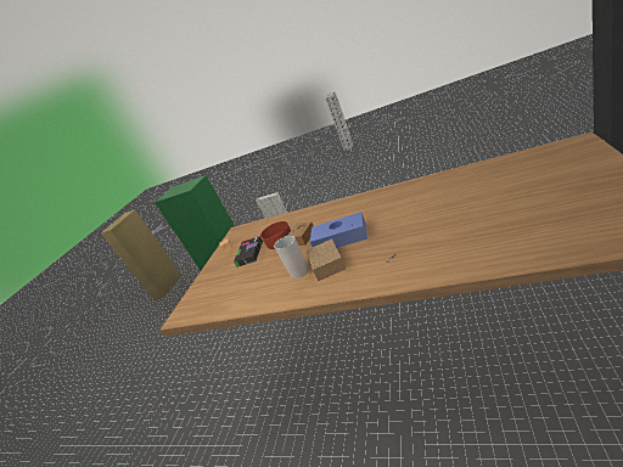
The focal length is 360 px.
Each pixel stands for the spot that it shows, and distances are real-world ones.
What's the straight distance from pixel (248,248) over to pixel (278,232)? 12.2 cm.
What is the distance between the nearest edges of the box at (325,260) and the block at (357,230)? 1.1 cm.
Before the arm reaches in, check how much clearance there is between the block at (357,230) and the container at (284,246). 5.4 cm.
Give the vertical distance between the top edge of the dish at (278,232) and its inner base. 3.8 cm.
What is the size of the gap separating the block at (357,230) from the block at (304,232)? 2.8 cm.
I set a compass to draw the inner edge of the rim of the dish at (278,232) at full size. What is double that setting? 10.0 cm.
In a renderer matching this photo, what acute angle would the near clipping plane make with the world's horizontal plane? 63°.
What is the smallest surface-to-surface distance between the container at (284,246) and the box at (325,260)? 1.2 cm.
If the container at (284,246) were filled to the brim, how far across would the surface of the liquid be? 5.8 cm.
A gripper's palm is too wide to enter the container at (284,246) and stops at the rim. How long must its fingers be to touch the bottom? 10.4 cm.
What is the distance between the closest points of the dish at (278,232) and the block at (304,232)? 1.5 cm.
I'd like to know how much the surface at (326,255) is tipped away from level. 1°.
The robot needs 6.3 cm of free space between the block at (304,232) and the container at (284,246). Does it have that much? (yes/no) Yes.
